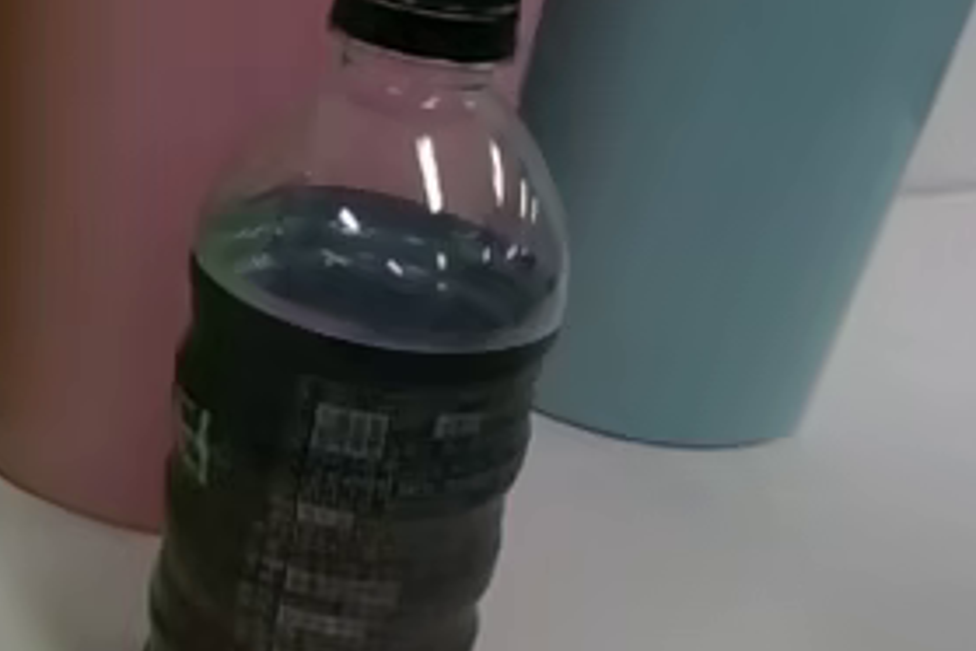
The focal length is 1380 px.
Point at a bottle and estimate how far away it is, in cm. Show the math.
Position in the image: (362, 355)
Opposite edges: (195, 323), (530, 411)
Apparent span = sqrt((530 - 195)**2 + (411 - 323)**2) = 346 px
Real span ~ 6.2 cm
Depth = focal length * real span / apparent span = 1380 * 6.2 / 346 = 24.7 cm
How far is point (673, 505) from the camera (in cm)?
44.1
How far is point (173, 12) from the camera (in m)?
0.304
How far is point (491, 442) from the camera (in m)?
0.243
